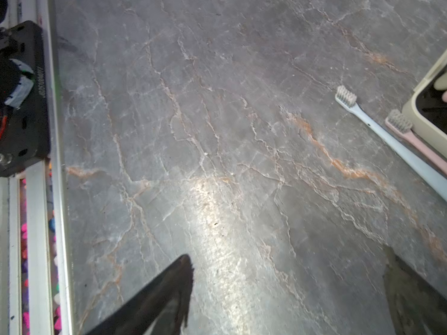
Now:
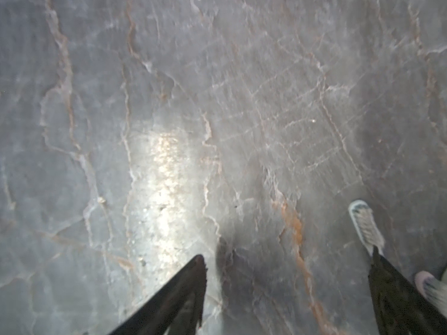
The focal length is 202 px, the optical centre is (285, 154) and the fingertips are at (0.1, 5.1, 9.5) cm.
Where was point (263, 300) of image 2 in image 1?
[303, 169]
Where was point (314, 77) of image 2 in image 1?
[286, 57]
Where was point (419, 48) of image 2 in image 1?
[331, 22]
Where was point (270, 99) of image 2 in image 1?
[269, 76]
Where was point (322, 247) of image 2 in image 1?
[323, 129]
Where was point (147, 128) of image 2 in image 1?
[217, 113]
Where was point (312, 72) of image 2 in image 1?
[284, 56]
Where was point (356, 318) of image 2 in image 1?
[362, 159]
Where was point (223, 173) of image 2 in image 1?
[259, 117]
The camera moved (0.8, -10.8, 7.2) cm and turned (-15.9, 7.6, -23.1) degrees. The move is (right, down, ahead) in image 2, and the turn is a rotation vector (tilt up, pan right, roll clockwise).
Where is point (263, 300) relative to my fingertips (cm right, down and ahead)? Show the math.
Same point in image 1: (303, 169)
Lens distortion: small
Without the rotation = (303, 169) rotated by (15.9, -7.6, 23.1) degrees = (281, 114)
Shift in y = 114 - 300 = -186 px
Pixels from centre = 114 - 154 = -40 px
Depth = (focal length * move down - pixels from centre * move ahead) / shift = (202 * (-10.8) - (-40) * 7.2) / (-186) = (-2181.6 - (-288)) / (-186) = -1893.6 / (-186) = 10.2 cm
Right of the camera ~ -1.2 cm
Down from the camera ~ 6.9 cm
From the fingertips = (right, down, depth) - fingertips = (-1.2, 6.9, 10.2) - (0.1, 5.1, 9.5) = (-1.3, 1.8, 0.7) cm
Between the fingers? no
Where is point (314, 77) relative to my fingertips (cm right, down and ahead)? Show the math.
Same point in image 1: (286, 57)
Lens distortion: small, but non-square pixels can throw off triangulation
Estimated depth ~ 11.0 cm
Right of the camera ~ 1.6 cm
Down from the camera ~ -3.9 cm
From the fingertips = (right, down, depth) - fingertips = (1.6, -3.9, 11.0) - (0.1, 5.1, 9.5) = (1.5, -9.0, 1.5) cm
Between the fingers? no
